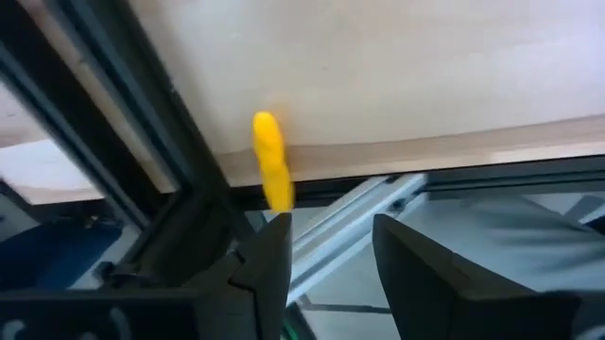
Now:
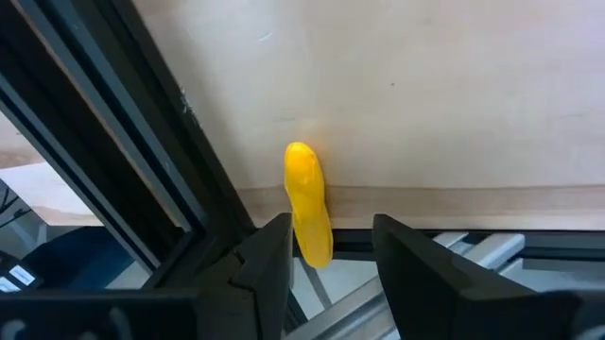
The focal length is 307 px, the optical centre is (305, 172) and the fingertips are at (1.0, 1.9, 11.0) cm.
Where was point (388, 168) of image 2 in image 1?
[331, 129]
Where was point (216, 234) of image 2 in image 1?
[199, 193]
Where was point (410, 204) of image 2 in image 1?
[349, 157]
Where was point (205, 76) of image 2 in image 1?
[189, 62]
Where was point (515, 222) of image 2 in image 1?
[421, 164]
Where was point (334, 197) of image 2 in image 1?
[293, 155]
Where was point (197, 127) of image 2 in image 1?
[181, 104]
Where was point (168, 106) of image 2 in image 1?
[160, 88]
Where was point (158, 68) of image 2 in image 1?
[151, 56]
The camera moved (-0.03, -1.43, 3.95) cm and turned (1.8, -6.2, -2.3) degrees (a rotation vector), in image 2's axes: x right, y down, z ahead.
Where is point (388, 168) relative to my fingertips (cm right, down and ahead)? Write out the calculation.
Match in image 1: (331, 129)
Lens distortion: small
Without the rotation = (331, 129) rotated by (-1.8, 6.2, 2.3) degrees = (366, 140)
Shift in y = 140 − 168 = -28 px
Pixels from centre = 140 − 172 = -32 px
Depth = (focal length × move down − pixels from centre × move ahead) ÷ shift = (307 × (-1.43) − (-32) × 3.95) ÷ (-28) = (-439.01 − (-126.4)) ÷ (-28) = -312.61 ÷ (-28) = 11.2 cm
Right of the camera = (x − centre x) × depth ÷ focal length = (388 − 305) × 11.2 ÷ 307 = 3.0 cm
Down from the camera = (y − centre y) × depth ÷ focal length = (168 − 172) × 11.2 ÷ 307 = -0.1 cm
From the fingertips = (right, down, depth) − fingertips = (3.0, -0.1, 11.2) − (1.0, 1.9, 11.0) = (2.0, -2.0, 0.2) cm
Would closing now pinch that exact spot? no
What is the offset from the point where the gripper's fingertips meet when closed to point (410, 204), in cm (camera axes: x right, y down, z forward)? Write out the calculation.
Match in image 1: (349, 157)
Lens distortion: small
Without the rotation = (349, 157) rotated by (-1.8, 6.2, 2.3) degrees = (384, 169)
Shift in y = 169 − 204 = -35 px
Pixels from centre = 169 − 172 = -3 px
Depth = (focal length × move down − pixels from centre × move ahead) ÷ shift = (307 × (-1.43) − (-3) × 3.95) ÷ (-35) = (-439.01 − (-11.85)) ÷ (-35) = -427.16 ÷ (-35) = 12.2 cm
Right of the camera = (x − centre x) × depth ÷ focal length = (410 − 305) × 12.2 ÷ 307 = 4.2 cm
Down from the camera = (y − centre y) × depth ÷ focal length = (204 − 172) × 12.2 ÷ 307 = 1.3 cm
From the fingertips = (right, down, depth) − fingertips = (4.2, 1.3, 12.2) − (1.0, 1.9, 11.0) = (3.2, -0.6, 1.2) cm
Would closing now pinch that exact spot? maybe
